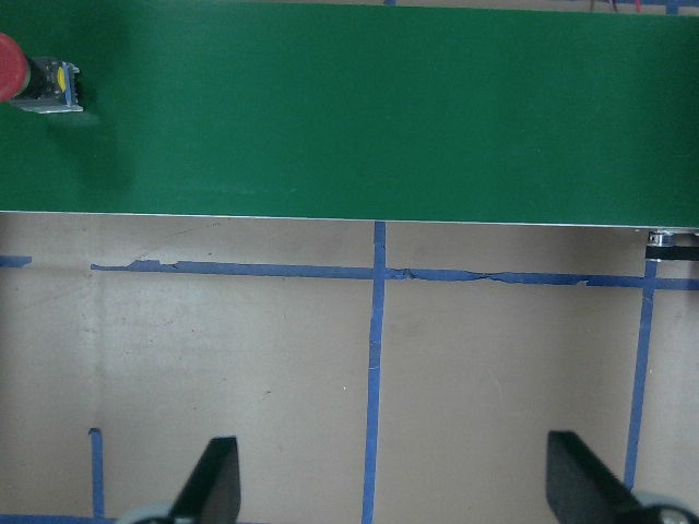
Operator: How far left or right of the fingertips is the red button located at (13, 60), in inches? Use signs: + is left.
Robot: +8
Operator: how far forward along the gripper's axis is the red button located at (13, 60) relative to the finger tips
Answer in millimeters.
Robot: 159
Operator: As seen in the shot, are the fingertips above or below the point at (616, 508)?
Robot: above
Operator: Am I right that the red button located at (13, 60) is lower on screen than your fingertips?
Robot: no
